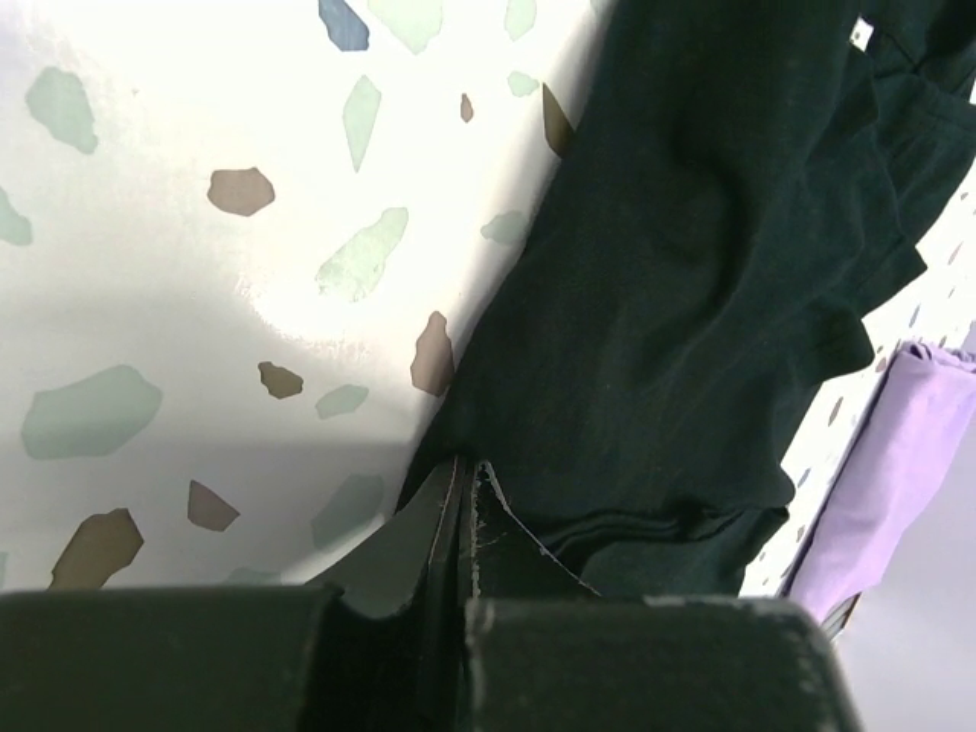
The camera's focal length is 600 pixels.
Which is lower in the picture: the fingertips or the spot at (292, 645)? The spot at (292, 645) is lower in the picture.
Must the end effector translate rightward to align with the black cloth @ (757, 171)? Yep.
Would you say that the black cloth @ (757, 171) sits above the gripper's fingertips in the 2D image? Yep.
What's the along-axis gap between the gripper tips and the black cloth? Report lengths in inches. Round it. 3 in more.
